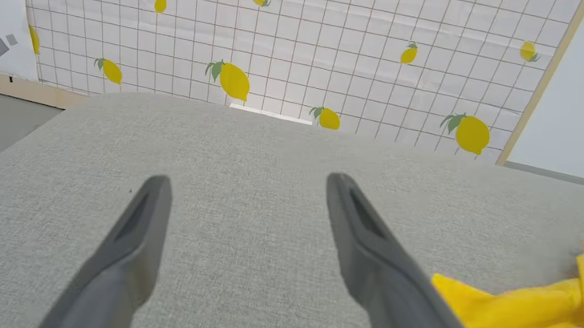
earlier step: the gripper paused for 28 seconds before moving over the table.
Who's closer to the camera, the point at (x=383, y=22) or the point at (x=181, y=187)? the point at (x=181, y=187)
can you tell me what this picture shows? a gripper's two dark fingers reach over a grey surface, with a bright yellow item at the lower right and a white grid-lined backdrop with lemons on it behind.
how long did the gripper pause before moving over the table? 28 seconds
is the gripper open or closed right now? the gripper is open.
What's the z-distance of the point at (x=254, y=232) from the camera? Roughly is fine. 287 millimeters
Identify whichever of the point at (x=243, y=211) and the point at (x=452, y=132) lies farther from the camera. the point at (x=452, y=132)
Please compare the lemon-patterned tiled panel at (x=298, y=6) and the point at (x=73, y=228) and say which is nearer to the camera. the point at (x=73, y=228)
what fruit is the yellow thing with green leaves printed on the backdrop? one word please lemon
